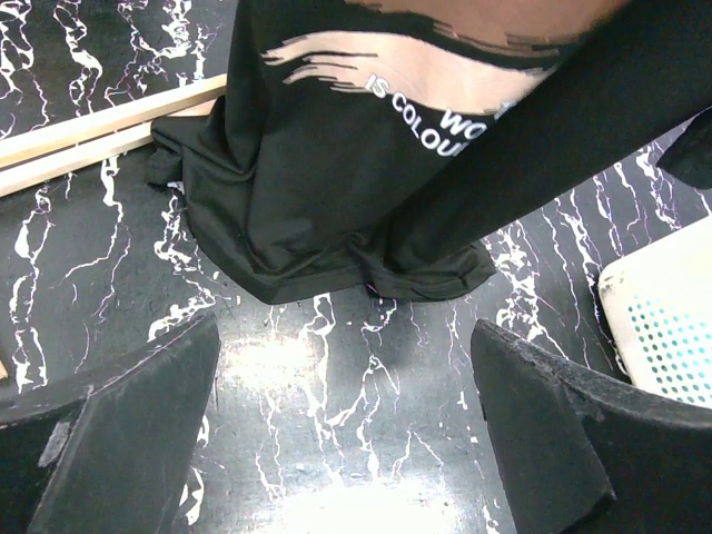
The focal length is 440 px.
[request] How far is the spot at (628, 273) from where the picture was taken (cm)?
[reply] 44.2 centimeters
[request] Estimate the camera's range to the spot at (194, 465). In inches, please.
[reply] 12.3 inches
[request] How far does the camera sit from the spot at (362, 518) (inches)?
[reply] 13.1 inches
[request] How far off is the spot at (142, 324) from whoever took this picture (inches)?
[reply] 13.2 inches
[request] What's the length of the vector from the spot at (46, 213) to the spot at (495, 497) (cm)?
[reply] 43.9 centimeters
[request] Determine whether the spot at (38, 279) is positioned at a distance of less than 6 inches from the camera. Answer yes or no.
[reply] no
